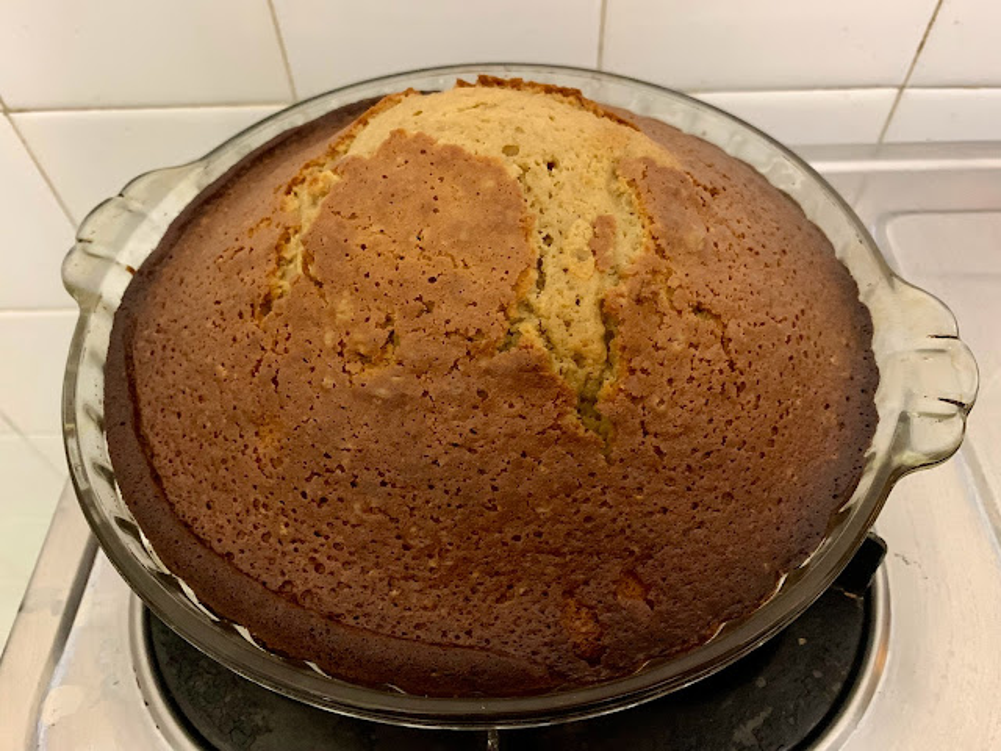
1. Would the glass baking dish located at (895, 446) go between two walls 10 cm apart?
no
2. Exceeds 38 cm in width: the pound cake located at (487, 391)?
no
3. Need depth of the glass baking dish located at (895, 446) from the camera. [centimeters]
39.0 cm
